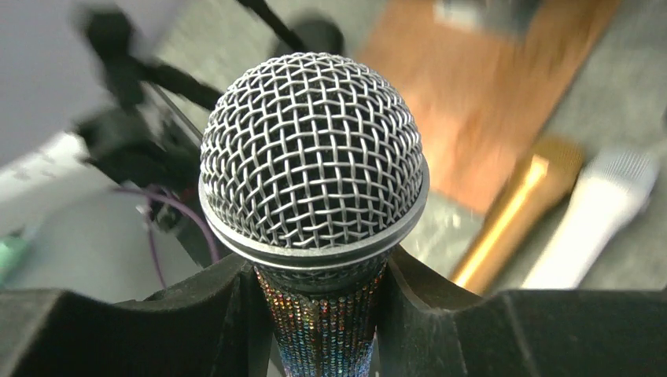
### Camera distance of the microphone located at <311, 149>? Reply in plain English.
The distance from the camera to the microphone located at <311, 149> is 0.061 m.

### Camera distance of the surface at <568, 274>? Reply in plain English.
The distance from the camera to the surface at <568, 274> is 0.271 m.

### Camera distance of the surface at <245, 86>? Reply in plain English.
The distance from the camera to the surface at <245, 86> is 0.066 m.

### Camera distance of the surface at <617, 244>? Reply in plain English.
The distance from the camera to the surface at <617, 244> is 0.287 m.

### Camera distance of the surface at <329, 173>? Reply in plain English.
The distance from the camera to the surface at <329, 173> is 0.062 m.

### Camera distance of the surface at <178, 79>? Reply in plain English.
The distance from the camera to the surface at <178, 79> is 0.315 m.

